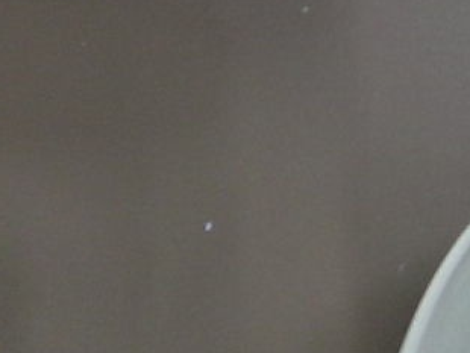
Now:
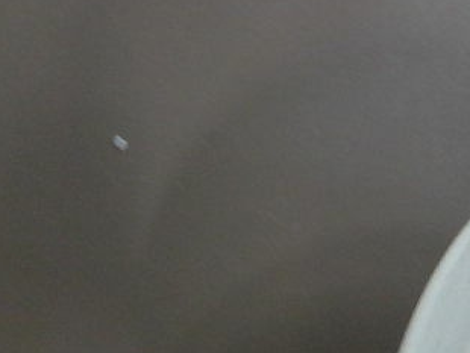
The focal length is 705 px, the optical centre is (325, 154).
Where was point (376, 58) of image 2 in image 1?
out of view
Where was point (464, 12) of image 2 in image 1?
out of view
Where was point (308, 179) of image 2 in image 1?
out of view
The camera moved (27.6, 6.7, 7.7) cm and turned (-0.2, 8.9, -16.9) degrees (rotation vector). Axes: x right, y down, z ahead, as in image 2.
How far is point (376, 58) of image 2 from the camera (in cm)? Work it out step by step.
Match in image 1: out of view, so can't triangulate
Depth by eye ≈ 25.5 cm
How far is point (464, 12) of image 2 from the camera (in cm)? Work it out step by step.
Match in image 1: out of view, so can't triangulate
Depth by eye ≈ 27.3 cm
